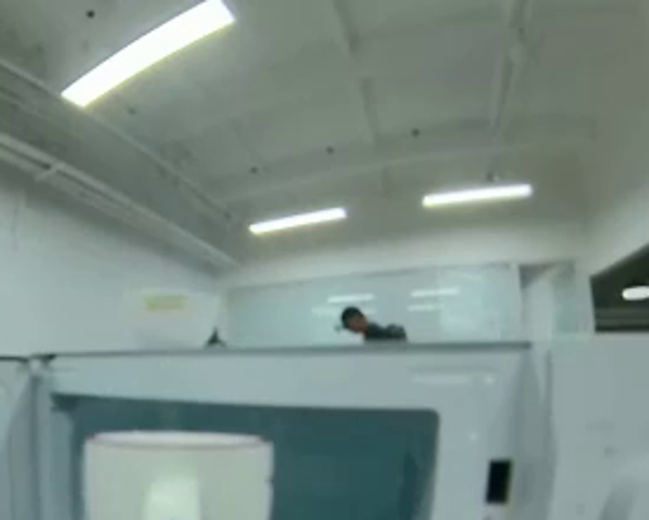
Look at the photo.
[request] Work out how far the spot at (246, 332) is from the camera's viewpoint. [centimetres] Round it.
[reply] Close to 588 cm.
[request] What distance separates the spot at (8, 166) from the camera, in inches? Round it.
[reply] Roughly 103 in from the viewpoint.
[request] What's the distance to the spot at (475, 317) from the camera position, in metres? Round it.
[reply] The spot at (475, 317) sits about 5.08 m away.
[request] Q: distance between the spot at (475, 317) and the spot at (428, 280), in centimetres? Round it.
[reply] 82 cm or so.
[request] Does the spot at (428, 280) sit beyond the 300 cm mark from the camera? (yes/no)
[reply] yes
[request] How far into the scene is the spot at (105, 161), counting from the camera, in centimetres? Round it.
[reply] Its depth is about 359 cm.
